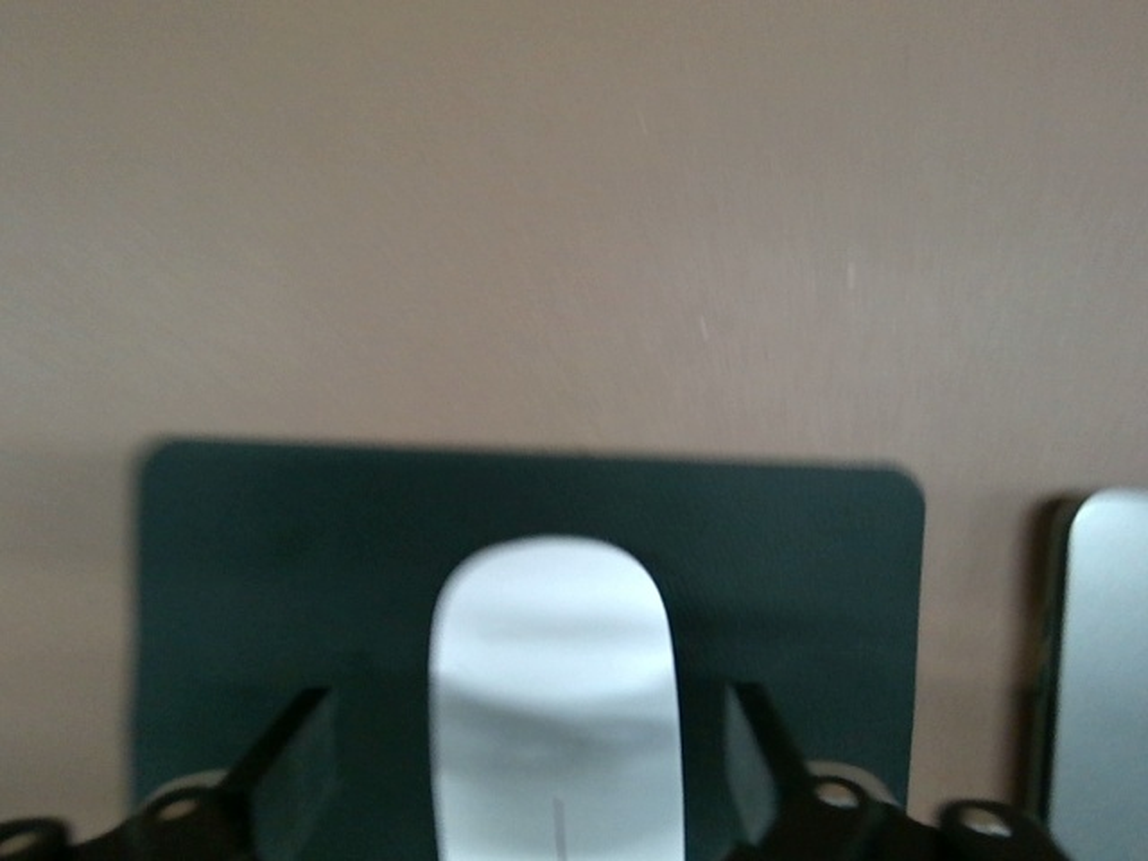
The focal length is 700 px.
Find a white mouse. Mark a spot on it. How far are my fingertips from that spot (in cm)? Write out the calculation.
Where the fingertips would meet: at (535, 701), depth ≈ 16.4 cm
White mouse: at (551, 698), depth ≈ 17.7 cm
Forward = object depth - fingertip depth = 17.7 - 16.4 = 1.3 cm
Right of the fingertips ≈ 0.3 cm
Down from the fingertips ≈ 0.4 cm
Distance = sqrt(forward^2 + right^2 + down^2) = sqrt(1.3^2 + 0.3^2 + 0.4^2) = 1.4 cm
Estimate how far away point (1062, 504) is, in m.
0.180
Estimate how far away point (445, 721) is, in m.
0.180
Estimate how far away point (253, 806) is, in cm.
11.5
